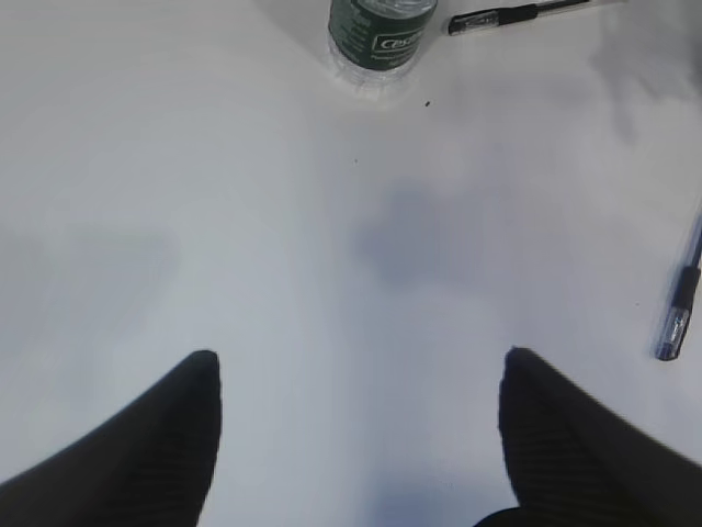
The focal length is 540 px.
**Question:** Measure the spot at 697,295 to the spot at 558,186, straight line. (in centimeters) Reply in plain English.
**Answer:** 12.0 cm or so.

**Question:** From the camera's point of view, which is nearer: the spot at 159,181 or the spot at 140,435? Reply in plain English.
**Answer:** the spot at 140,435

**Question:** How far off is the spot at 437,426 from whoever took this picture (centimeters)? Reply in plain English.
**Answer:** It's about 33.1 cm away.

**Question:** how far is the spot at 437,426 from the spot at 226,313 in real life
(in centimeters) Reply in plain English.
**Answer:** Estimated: 14.6 cm.

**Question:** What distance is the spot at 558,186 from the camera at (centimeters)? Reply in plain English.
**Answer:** I'd estimate 37.5 cm.

